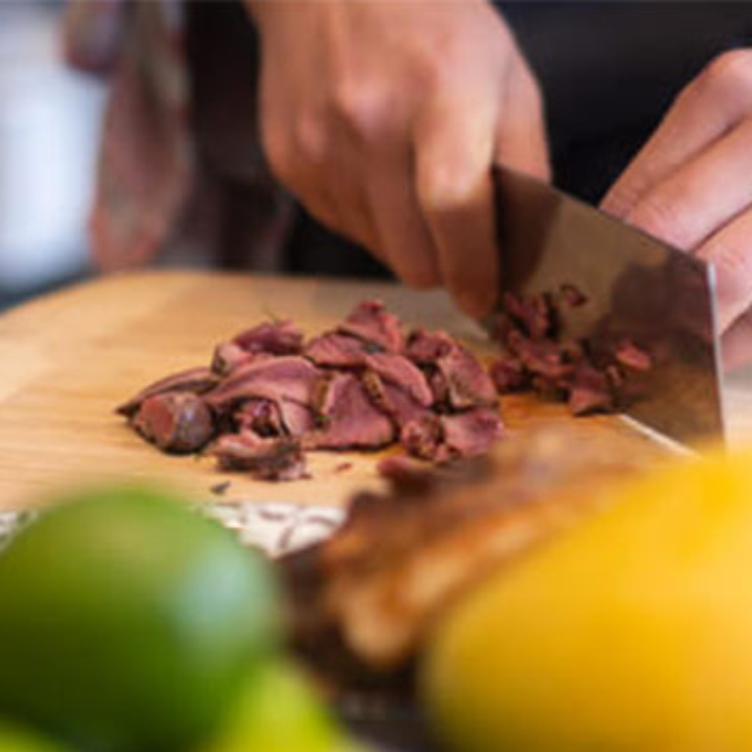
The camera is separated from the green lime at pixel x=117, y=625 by 58.5 centimeters.
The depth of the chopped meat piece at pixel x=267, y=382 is 100.1 centimeters.
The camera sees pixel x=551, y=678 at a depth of 60.4 centimeters.
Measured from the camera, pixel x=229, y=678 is 59.0 centimeters away.
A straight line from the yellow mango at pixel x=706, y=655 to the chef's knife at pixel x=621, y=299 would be 41.0 centimeters long.
